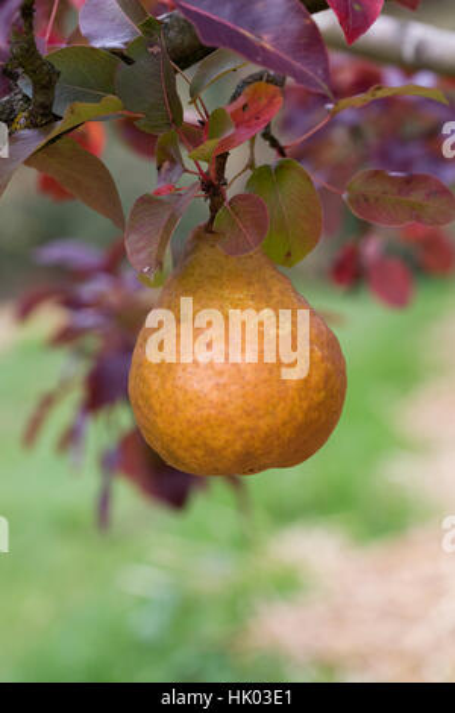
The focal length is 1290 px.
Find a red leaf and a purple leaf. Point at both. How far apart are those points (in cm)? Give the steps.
Red leaf: pixel (241, 120), depth ≈ 46.9 cm
Purple leaf: pixel (81, 176), depth ≈ 50.9 cm
Gap in the image plane ≈ 6.5 cm
Depth gap = 50.9 - 46.9 = 4.0 cm
Total distance = √(gap in the image plane² + depth gap²) = √(6.5² + 4.0²) = 7.6 cm
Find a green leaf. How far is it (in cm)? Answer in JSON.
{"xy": [389, 93], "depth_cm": 47.2}
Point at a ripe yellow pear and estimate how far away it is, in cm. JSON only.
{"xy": [226, 389], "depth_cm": 47.6}
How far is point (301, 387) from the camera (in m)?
0.48
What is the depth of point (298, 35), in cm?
42.6
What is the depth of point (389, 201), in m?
0.52
